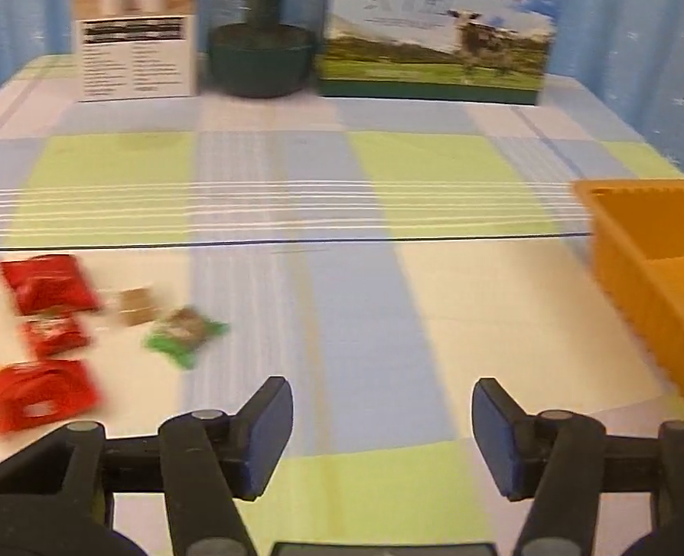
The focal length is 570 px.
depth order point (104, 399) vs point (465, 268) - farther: Point (465, 268)
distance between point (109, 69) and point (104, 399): 41 cm
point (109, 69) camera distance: 55 cm
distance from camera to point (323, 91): 61 cm
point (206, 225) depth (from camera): 42 cm
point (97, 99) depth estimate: 57 cm
